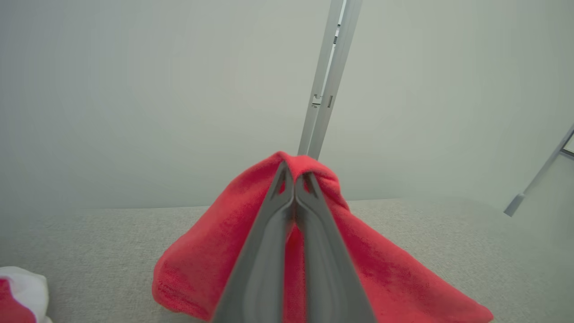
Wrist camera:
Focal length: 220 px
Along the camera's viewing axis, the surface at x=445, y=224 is 0.421 m out.
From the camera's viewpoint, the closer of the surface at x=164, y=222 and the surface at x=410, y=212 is the surface at x=164, y=222.
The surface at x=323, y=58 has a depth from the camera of 0.554 m.
